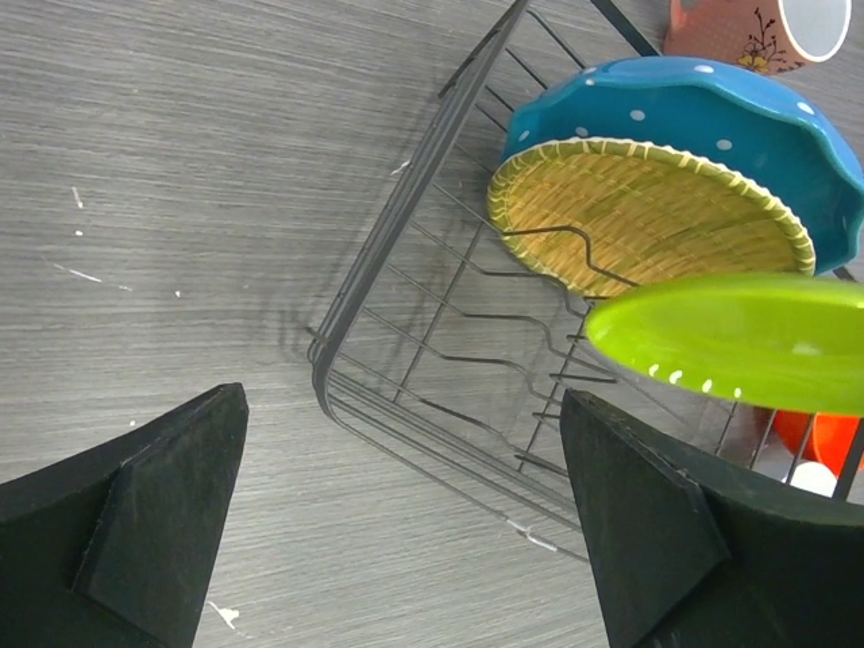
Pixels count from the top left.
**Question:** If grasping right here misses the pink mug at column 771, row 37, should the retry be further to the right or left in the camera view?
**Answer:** Right

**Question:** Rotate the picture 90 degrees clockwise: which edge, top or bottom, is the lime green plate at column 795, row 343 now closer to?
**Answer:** Bottom

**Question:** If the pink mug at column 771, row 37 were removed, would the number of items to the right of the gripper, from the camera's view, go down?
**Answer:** Yes

